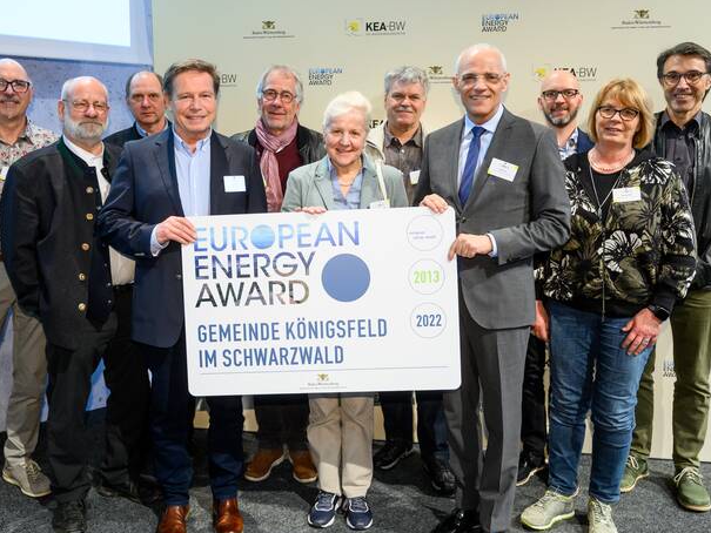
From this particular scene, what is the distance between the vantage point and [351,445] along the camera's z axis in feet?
9.20

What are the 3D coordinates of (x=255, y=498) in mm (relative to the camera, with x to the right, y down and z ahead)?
(-485, 1121, 3139)

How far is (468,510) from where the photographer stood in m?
2.78

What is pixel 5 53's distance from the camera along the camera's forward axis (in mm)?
3507

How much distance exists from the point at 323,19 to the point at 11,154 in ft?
6.12

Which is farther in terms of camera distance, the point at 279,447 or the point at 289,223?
the point at 279,447

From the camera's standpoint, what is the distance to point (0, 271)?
10.0 ft

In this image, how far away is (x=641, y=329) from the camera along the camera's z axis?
2570mm

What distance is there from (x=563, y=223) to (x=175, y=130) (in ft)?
4.98

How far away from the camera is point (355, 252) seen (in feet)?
8.10

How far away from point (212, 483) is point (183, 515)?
18cm

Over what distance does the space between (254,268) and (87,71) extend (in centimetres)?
233

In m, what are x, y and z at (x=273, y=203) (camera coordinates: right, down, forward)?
(-0.41, -0.32, 3.24)

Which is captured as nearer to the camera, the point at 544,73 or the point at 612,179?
the point at 612,179

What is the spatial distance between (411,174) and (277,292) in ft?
3.54

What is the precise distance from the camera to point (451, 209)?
2422 mm

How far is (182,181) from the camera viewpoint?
254 cm

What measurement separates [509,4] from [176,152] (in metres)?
2.17

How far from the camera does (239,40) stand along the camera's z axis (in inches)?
150

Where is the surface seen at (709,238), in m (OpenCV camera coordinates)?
(1.63, -0.13, 3.10)
